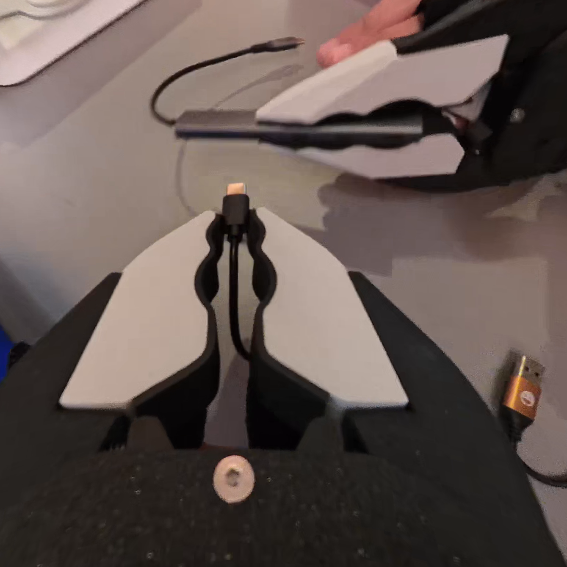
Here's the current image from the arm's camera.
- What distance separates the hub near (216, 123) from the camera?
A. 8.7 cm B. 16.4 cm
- B
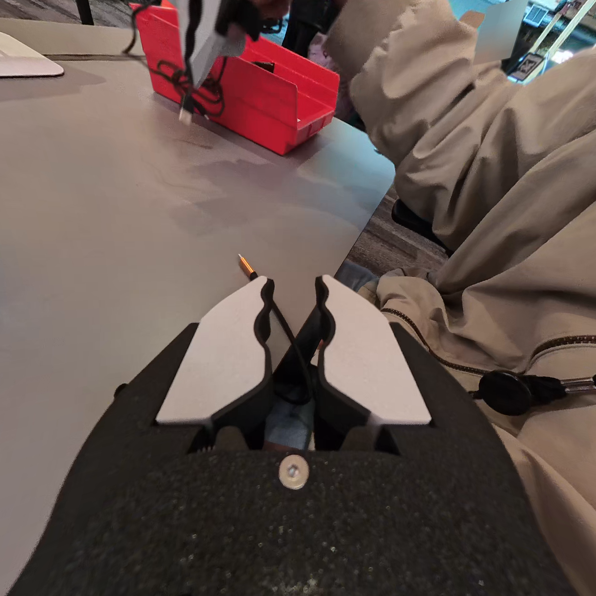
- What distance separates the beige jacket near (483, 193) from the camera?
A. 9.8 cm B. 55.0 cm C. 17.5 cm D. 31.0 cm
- D
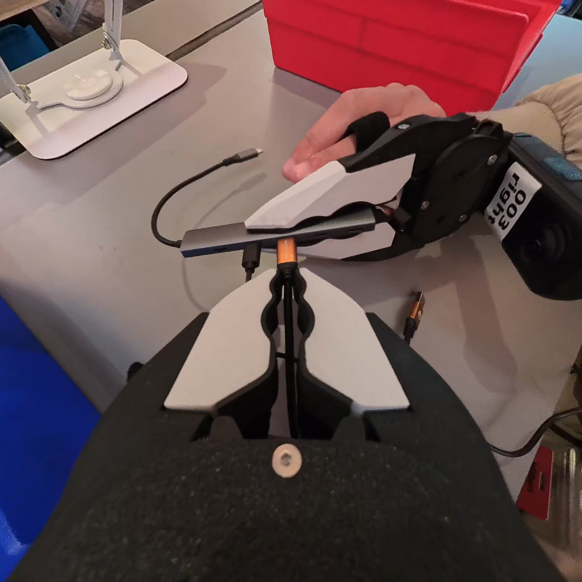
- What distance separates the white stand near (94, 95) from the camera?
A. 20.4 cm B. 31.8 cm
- B
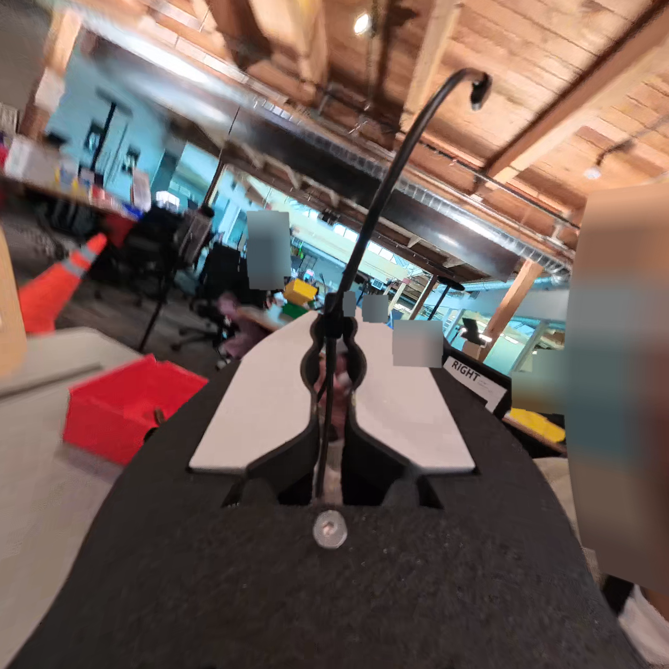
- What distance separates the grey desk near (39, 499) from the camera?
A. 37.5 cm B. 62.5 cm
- A
